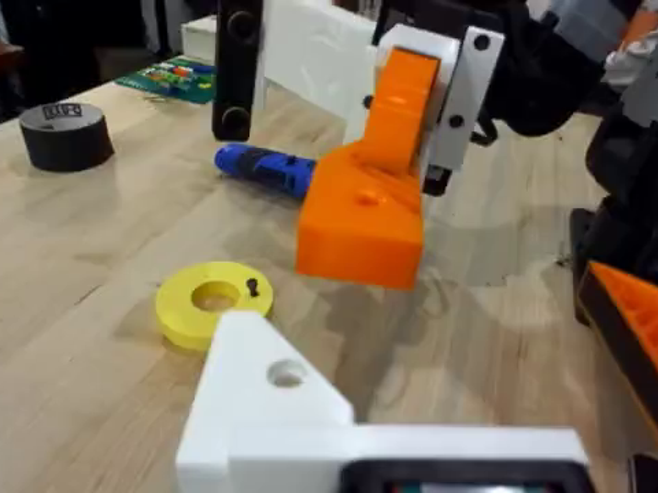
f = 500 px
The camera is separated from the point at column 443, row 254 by 49.2 centimeters.
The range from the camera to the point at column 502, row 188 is 61.9 centimeters.
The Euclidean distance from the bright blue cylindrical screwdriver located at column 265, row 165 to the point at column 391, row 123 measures 37.6 centimeters.
